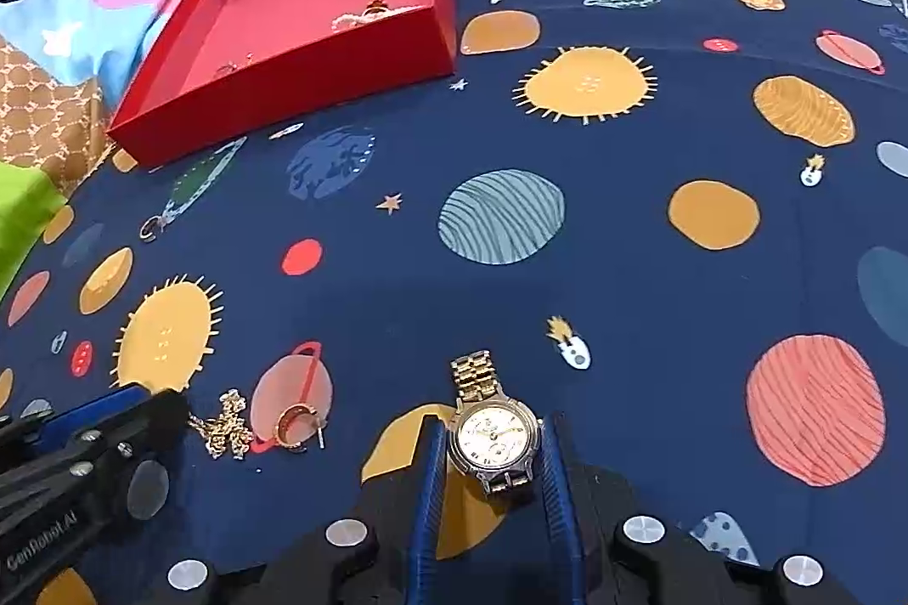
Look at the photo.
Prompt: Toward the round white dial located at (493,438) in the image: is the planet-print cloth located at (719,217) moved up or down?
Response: down

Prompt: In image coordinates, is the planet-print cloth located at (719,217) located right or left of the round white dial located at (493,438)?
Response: right

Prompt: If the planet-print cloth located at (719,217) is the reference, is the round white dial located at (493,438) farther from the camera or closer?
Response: closer

